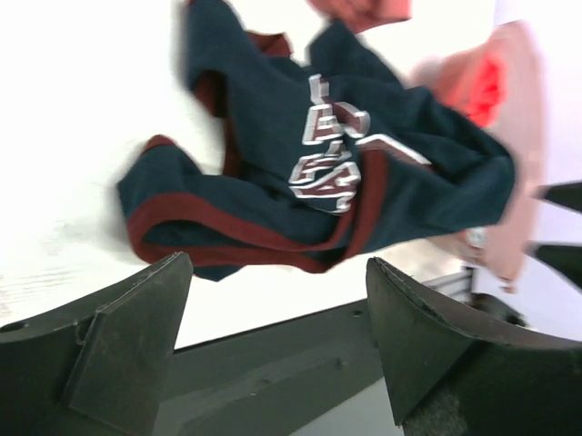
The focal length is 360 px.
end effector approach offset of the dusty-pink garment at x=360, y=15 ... 31 centimeters
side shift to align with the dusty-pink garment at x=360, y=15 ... Right 7 centimeters
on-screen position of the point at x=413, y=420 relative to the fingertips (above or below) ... Below
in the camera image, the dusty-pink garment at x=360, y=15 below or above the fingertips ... Above
